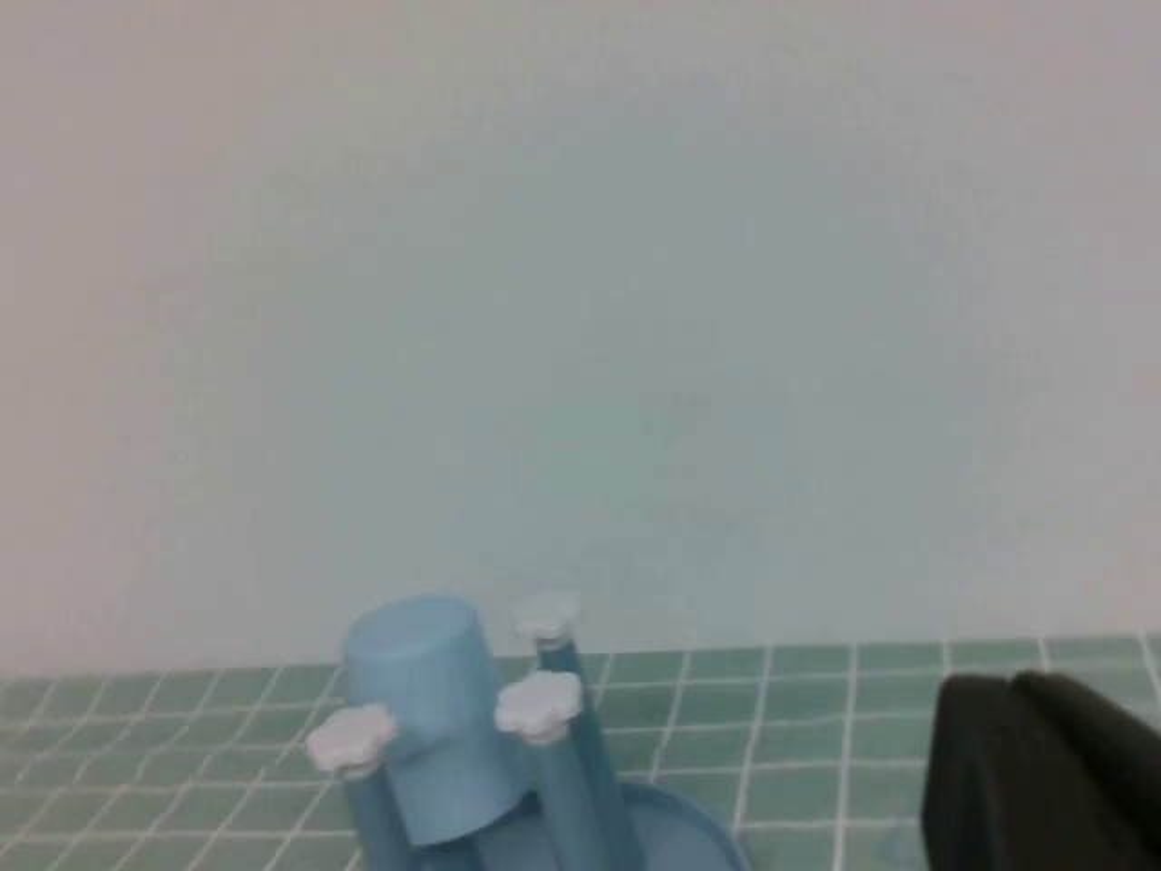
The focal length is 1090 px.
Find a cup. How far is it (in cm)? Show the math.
Location: (432, 717)
Edge pixels: (392, 605), (478, 830)
Span in the image = √((478 − 392)² + (830 − 605)²) = 241 px
Real span ≈ 8.4 cm
Distance from the camera = focal length × real span / span in the image = 1090 × 8.4 / 241 = 38.0 cm
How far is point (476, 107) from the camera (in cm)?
49.6
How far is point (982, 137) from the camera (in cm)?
44.0
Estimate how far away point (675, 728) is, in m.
0.535
